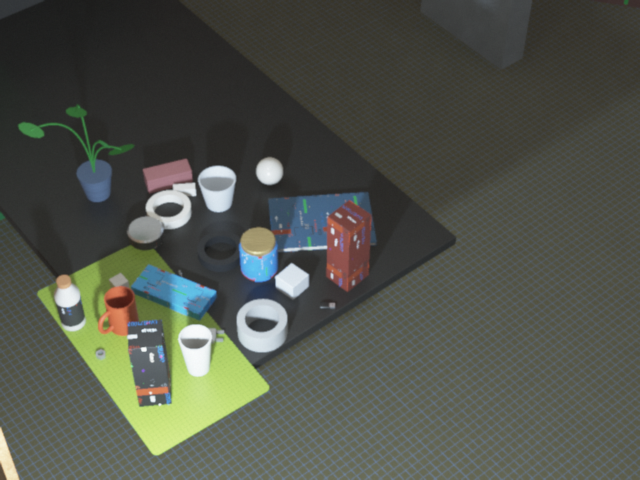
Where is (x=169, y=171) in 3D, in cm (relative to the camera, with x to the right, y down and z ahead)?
(-37.1, -16.9, 288.4)

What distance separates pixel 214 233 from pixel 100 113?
0.56 meters

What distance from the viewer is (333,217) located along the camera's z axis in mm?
2560

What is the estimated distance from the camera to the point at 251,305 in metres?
2.60

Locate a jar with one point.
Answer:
(258, 254)

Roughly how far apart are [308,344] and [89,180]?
0.95 metres

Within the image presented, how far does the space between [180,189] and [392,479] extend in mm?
983

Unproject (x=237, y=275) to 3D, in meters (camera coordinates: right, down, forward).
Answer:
(-0.191, 0.082, 2.717)

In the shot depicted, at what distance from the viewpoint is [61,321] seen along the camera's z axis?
102.16 inches

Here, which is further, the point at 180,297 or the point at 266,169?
the point at 266,169

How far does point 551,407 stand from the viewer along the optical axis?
10.888ft

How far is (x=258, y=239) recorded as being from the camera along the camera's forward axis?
2656 millimetres

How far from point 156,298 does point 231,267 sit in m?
0.19

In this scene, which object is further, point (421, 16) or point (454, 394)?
point (421, 16)

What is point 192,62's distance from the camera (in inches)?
127.28

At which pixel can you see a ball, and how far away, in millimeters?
[269,171], 2867 millimeters

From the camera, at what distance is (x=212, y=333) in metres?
2.58

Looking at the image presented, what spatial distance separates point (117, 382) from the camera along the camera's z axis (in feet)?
8.24

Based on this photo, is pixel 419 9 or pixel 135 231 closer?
pixel 135 231
